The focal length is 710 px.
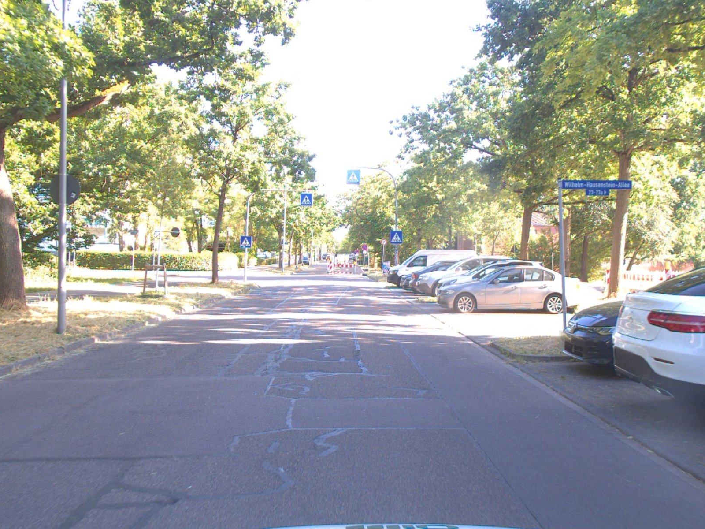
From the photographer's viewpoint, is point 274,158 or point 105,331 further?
point 274,158

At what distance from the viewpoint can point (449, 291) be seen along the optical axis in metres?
21.8

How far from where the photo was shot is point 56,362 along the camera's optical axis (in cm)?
1103

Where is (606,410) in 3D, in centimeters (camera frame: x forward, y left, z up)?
(758, -272, -149)

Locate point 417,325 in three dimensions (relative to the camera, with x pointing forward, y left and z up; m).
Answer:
(16.99, -1.57, -1.40)

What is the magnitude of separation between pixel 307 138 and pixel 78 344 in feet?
83.7

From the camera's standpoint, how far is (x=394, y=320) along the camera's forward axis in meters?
18.3

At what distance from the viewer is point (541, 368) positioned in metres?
10.5

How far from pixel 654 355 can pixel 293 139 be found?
31.7 meters

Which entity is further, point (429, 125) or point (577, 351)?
point (429, 125)

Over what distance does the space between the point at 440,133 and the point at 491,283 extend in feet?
43.0

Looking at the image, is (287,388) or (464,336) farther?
(464,336)

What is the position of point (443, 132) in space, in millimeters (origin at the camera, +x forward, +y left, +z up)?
(33058, -4246, 5836)

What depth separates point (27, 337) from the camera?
41.3ft

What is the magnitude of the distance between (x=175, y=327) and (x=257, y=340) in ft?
11.4

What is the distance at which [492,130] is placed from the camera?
32516mm

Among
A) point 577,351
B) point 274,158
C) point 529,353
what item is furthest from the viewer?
point 274,158

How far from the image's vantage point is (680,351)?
6.61 m

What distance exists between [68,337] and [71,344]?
565 mm

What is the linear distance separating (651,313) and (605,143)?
19077 millimetres

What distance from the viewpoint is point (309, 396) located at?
8.10 m

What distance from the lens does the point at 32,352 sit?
1124 centimetres

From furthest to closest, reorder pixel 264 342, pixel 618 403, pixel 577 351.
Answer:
pixel 264 342 > pixel 577 351 > pixel 618 403
